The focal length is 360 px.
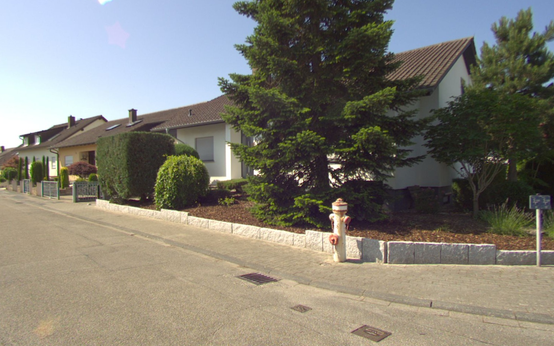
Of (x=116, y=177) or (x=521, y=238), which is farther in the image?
(x=116, y=177)

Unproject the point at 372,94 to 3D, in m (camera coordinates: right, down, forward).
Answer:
(2.30, -1.85, 9.09)

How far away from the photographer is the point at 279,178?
923cm

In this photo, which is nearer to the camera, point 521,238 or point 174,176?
point 521,238

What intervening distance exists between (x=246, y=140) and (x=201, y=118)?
9.68 ft

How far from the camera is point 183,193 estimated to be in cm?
1183

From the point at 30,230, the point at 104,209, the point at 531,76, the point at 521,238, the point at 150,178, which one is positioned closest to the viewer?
the point at 521,238

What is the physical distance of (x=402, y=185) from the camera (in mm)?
12663

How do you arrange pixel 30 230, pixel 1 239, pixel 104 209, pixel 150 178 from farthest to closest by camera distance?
pixel 104 209, pixel 150 178, pixel 30 230, pixel 1 239

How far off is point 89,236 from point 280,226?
15.8ft

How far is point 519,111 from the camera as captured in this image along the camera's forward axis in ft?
30.0

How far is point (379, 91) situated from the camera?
9027mm

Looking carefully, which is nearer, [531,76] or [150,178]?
[531,76]

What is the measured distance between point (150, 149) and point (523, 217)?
1172cm

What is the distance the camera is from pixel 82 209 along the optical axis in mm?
15350

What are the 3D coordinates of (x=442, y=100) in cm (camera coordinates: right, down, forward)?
(636, -274, 1471)

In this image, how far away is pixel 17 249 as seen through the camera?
7215mm

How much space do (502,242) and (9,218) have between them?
587 inches

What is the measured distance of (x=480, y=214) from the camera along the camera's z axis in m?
9.69

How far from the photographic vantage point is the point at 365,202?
8515 mm

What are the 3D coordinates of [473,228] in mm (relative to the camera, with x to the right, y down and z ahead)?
(4185, 1165, 8240)

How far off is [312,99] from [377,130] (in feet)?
6.13

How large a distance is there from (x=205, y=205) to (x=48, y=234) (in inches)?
189
